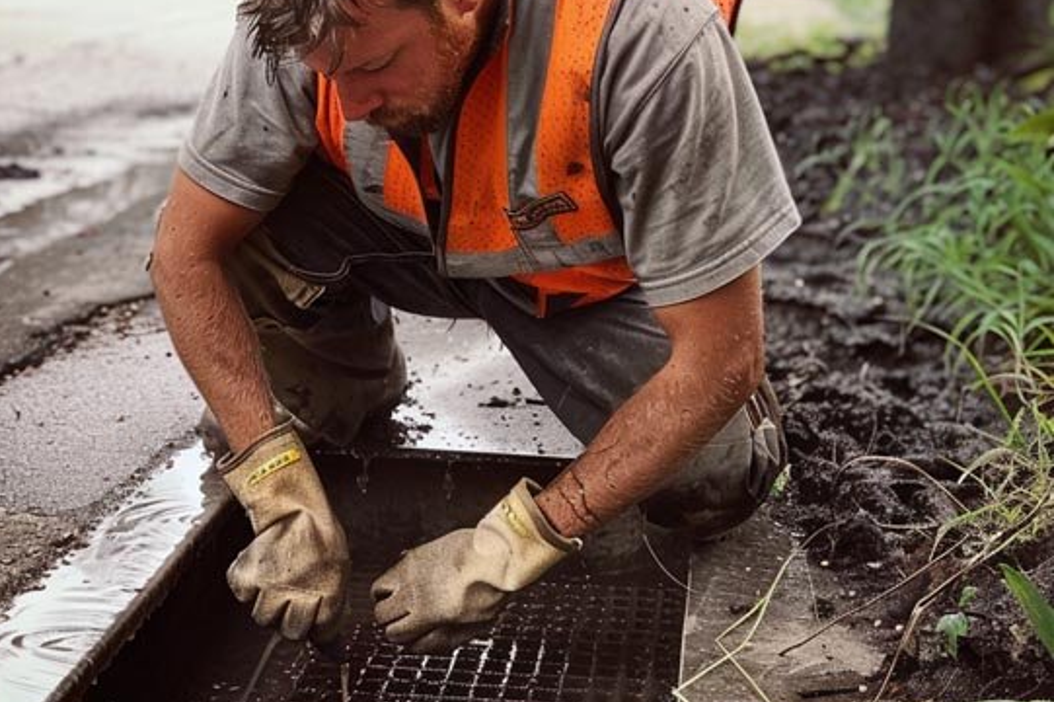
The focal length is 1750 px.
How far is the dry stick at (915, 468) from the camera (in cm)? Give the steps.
Opposite edges: (843, 465), (964, 506)
Real size: about 21.6 cm
Apparent size = sqrt((964 - 843)^2 + (506 - 465)^2) = 128 px
Distance = focal length * real size / apparent size = 1750 * 21.6 / 128 = 295.3 cm
